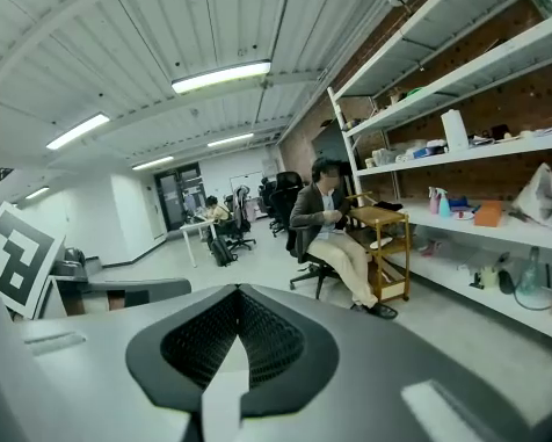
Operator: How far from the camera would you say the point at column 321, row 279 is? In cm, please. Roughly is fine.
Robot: Its depth is about 164 centimetres.
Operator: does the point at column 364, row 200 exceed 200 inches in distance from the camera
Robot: Nope.
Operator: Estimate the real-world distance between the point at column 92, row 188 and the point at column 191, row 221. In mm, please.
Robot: Around 3021 millimetres, point to point.
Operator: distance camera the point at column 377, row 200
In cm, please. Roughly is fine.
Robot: Depth: 232 centimetres.
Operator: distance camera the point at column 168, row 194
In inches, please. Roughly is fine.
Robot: Around 184 inches.
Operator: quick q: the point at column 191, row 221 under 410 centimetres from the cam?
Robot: Yep.
